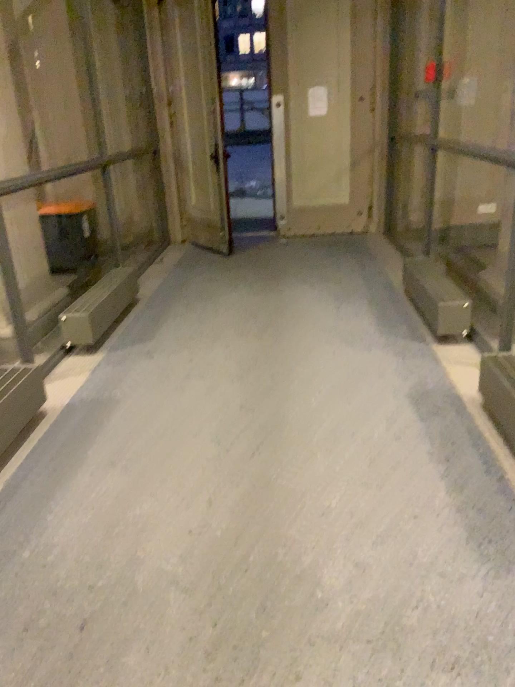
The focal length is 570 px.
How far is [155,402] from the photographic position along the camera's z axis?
2984 millimetres

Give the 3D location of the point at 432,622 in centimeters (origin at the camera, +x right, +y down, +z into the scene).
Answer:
(51, 83, 165)

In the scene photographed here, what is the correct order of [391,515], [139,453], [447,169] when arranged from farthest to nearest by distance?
[447,169] → [139,453] → [391,515]

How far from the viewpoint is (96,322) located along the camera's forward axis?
12.5 ft

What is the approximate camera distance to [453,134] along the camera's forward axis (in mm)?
4582

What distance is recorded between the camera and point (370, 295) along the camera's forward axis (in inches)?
173

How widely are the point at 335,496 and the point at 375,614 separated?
0.56m

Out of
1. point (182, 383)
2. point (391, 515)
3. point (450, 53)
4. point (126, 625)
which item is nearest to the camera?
point (126, 625)

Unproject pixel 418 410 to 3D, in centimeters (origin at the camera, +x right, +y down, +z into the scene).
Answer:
(79, 36, 277)

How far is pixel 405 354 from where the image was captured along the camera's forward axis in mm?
3385

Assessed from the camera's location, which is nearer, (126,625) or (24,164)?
(126,625)

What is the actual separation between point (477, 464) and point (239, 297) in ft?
8.31

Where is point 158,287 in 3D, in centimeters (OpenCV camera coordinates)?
(-84, -42, 488)

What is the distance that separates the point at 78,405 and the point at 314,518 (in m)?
1.50

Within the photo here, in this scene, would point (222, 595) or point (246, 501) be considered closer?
point (222, 595)

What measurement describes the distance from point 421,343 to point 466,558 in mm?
1822

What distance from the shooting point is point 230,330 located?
3.86 m

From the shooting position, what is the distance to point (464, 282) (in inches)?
147

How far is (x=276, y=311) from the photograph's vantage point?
4.15 metres

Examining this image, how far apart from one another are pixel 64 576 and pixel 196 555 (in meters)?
0.44

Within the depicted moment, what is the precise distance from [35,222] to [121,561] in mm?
2186

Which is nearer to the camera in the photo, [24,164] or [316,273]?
[24,164]

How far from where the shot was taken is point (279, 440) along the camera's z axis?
2598 mm
